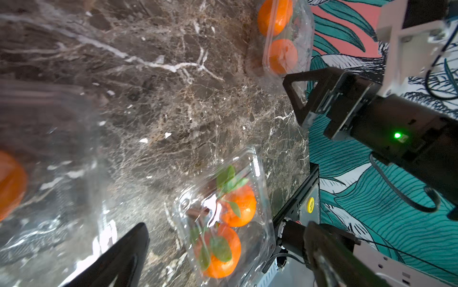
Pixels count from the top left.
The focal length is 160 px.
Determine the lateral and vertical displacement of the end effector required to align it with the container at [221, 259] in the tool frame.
0.3 centimeters left and 11.2 centimeters down.
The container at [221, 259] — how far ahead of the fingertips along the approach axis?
4.5 centimeters.
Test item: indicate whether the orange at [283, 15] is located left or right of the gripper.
Right.
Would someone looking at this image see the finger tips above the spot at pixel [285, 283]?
Yes.
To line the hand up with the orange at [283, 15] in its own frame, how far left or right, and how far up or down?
9.9 centimeters right and 13.9 centimeters up.
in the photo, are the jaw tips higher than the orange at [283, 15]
No.
